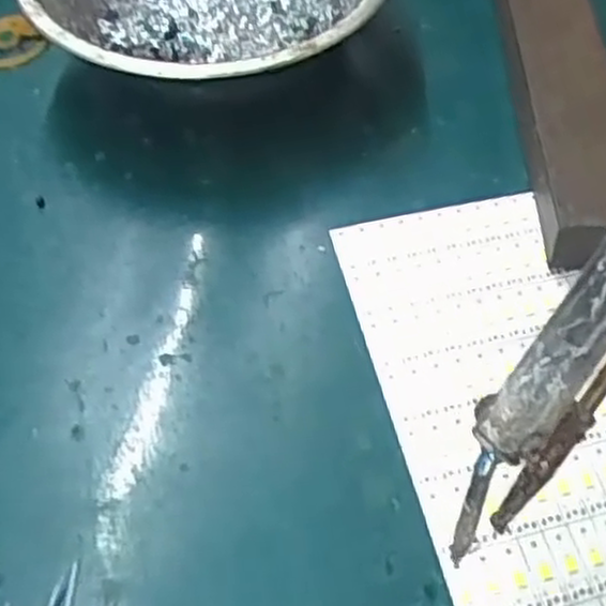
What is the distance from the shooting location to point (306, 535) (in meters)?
0.20

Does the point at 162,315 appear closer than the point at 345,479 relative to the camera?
No

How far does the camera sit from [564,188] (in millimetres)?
238

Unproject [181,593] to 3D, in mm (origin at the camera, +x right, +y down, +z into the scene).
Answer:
(-27, 66, 197)

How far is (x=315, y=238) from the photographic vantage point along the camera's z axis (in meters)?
0.25

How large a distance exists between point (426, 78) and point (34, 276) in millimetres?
153

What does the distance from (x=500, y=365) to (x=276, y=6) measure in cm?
16.8

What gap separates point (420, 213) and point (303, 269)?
0.04m

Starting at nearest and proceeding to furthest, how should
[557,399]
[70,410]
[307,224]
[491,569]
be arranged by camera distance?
[557,399]
[491,569]
[70,410]
[307,224]

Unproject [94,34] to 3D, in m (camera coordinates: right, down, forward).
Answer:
(-0.075, -0.097, 0.298)

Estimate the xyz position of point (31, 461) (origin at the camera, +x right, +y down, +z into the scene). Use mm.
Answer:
(-68, 40, 218)

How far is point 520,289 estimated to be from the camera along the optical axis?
24.0cm

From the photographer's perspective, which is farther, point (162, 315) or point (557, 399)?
point (162, 315)

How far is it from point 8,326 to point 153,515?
7.4 centimetres

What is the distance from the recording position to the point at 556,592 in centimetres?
19.1

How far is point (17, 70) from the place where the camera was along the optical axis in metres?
0.31

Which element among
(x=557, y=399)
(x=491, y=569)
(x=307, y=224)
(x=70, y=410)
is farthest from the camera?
(x=307, y=224)

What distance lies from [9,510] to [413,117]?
17.7 centimetres

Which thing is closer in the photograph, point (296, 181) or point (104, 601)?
point (104, 601)

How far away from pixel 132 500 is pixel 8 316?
7.0 cm

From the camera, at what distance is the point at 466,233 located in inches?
9.95

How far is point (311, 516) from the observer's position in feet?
0.68

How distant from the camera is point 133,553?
0.667ft
